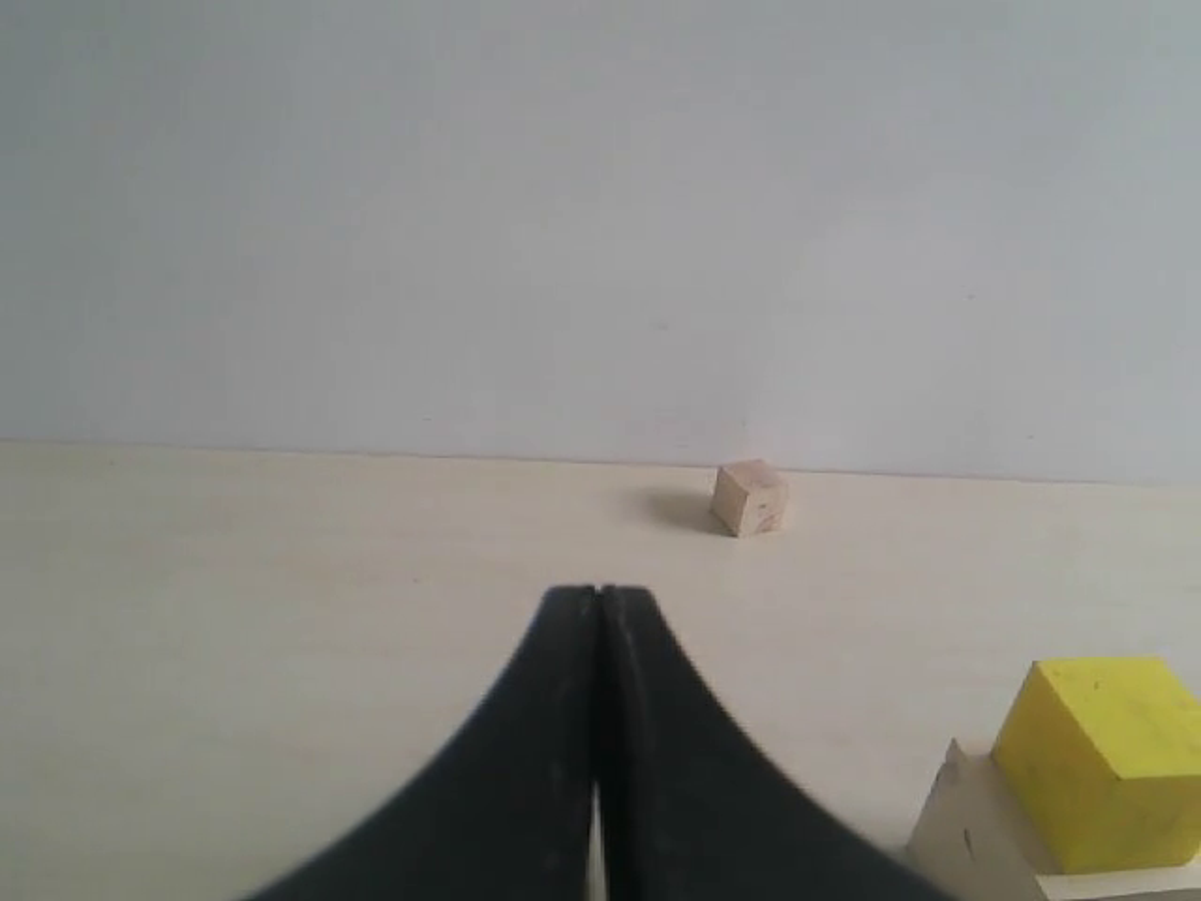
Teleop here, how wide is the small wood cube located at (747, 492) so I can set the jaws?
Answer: About 54 mm.
